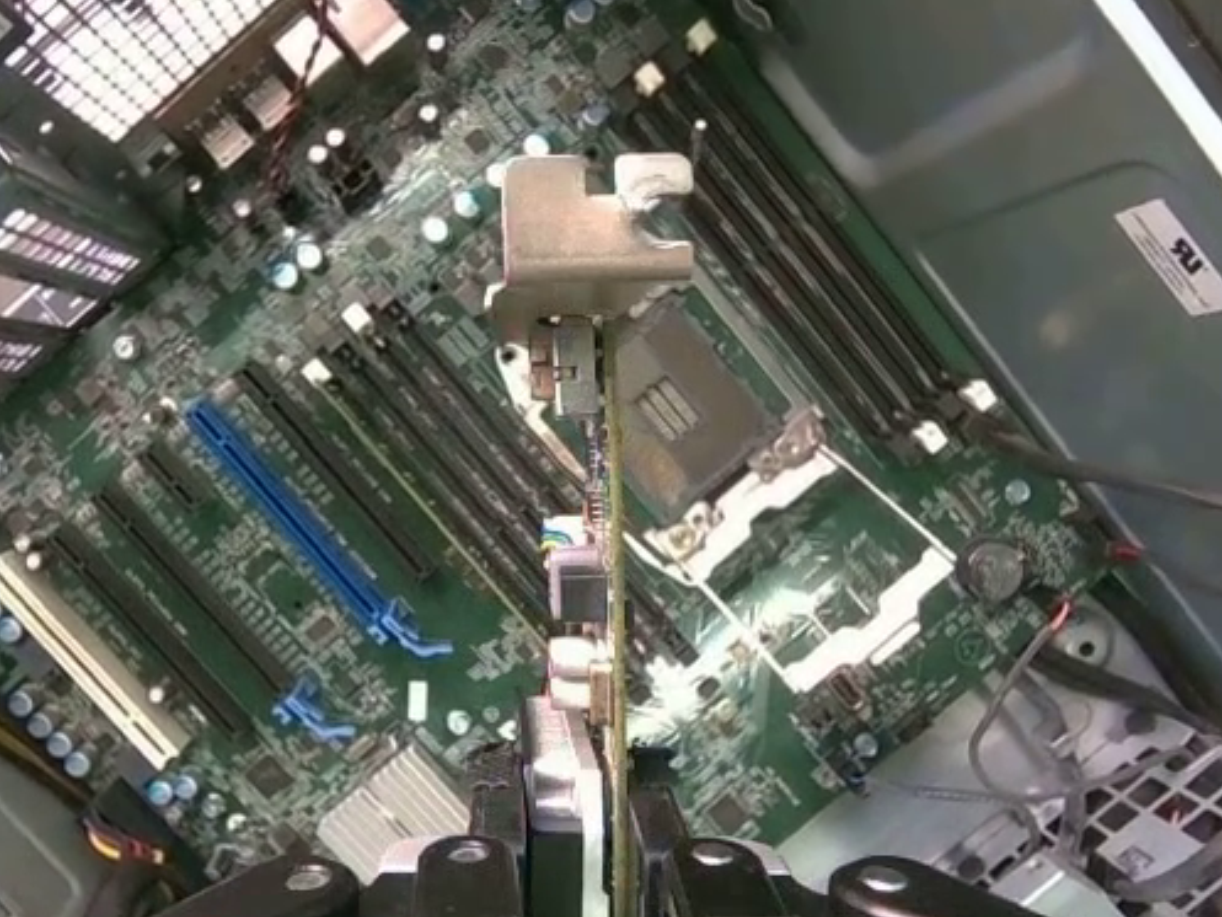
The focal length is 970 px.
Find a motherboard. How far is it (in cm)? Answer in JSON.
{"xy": [247, 542], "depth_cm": 31.9}
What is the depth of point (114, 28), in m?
0.22
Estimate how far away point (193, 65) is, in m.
0.27
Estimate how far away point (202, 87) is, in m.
0.28
